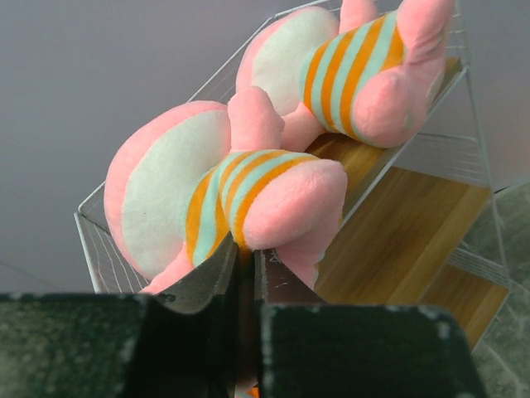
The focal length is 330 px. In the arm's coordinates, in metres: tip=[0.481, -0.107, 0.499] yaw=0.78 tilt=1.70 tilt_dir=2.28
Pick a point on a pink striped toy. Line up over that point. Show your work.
Pink striped toy: at (207, 191)
Going straight down, the gripper lands at: (251, 239)
Error right in the image: about -0.011 m
Error up in the image: about 0.018 m
Image right, in the arm's axes = (cos(yaw), sin(yaw)) = (cos(0.78), sin(0.78)) = (0.711, 0.703)
Image up, in the arm's axes = (-sin(yaw), cos(yaw)) = (-0.703, 0.711)
Move = error right * image right + error up * image up = -0.011 * (0.711, 0.703) + 0.018 * (-0.703, 0.711) = (-0.020, 0.005) m
New position = tip + move = (0.481, -0.107) + (-0.020, 0.005) = (0.461, -0.102) m
Length of the move = sqrt((-0.020)^2 + 0.005^2) = 0.021 m
Lined up before the move (within 0.02 m)? 0.021 >= 0.02, so no
